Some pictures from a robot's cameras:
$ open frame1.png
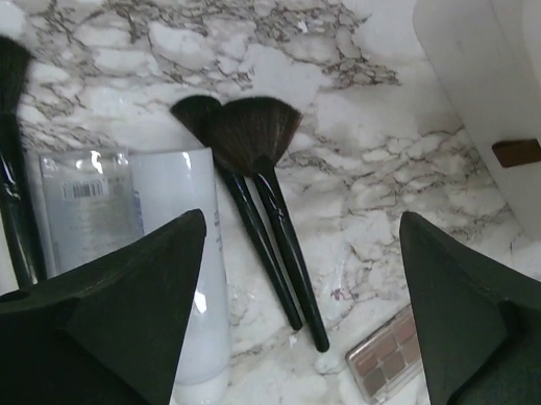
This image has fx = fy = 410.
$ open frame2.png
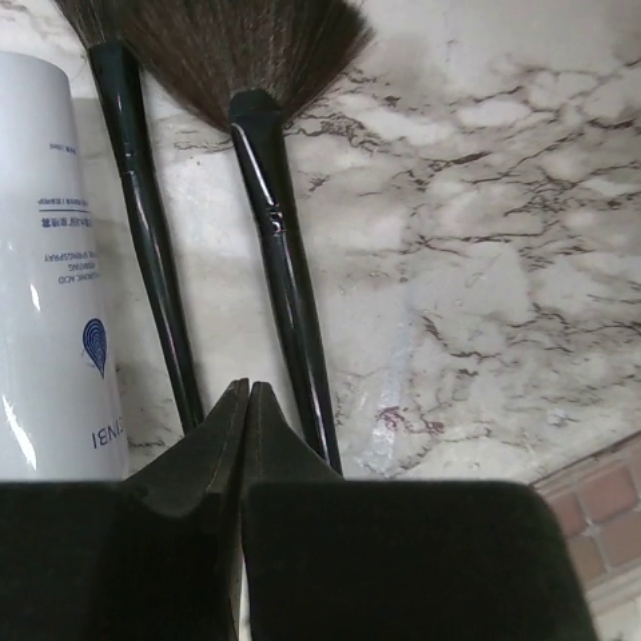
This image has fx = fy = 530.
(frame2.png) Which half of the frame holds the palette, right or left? right
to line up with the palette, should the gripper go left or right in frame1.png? right
